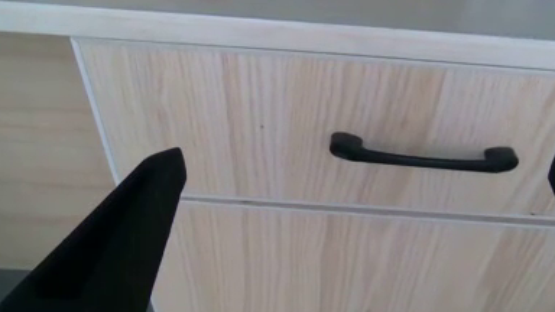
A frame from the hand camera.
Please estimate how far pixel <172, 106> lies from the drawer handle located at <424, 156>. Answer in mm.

168 millimetres.

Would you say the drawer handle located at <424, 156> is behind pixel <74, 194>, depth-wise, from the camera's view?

Nope.

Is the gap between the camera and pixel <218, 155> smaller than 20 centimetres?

Nope.

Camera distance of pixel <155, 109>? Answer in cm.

31.7 centimetres.

